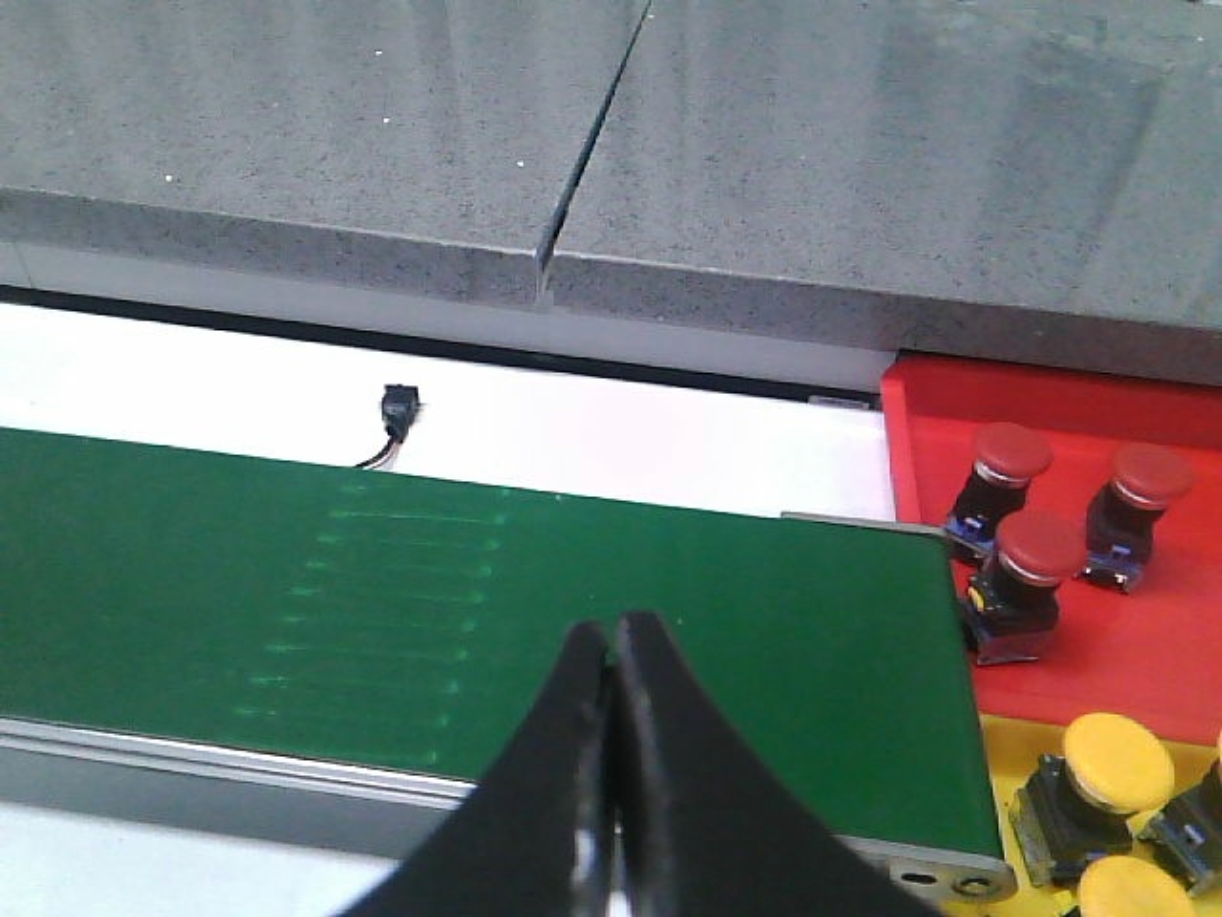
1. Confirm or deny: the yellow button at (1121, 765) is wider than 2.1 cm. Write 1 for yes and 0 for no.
1
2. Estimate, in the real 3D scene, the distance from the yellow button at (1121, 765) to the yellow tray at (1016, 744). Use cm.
My estimate is 7.0 cm.
